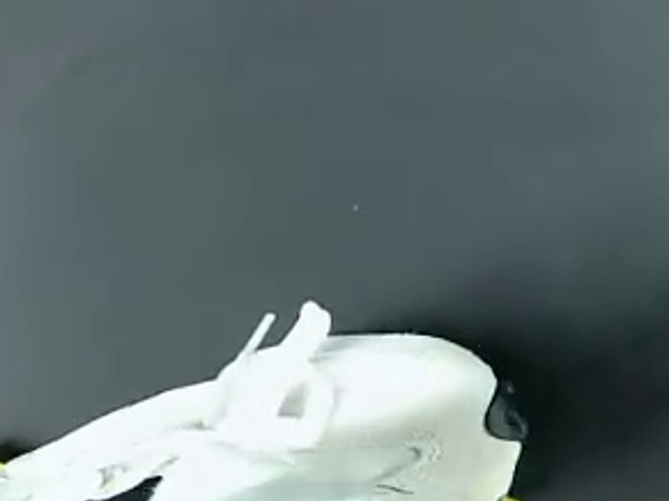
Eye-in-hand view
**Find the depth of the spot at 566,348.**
About 0.179 m.

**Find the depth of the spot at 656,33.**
About 0.194 m.

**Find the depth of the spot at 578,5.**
About 0.204 m.

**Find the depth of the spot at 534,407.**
About 0.178 m.

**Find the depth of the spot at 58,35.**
About 0.269 m.

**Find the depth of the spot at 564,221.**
About 0.188 m.

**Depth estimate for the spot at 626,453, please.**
About 0.166 m.

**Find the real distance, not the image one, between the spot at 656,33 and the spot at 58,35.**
About 0.360 m.

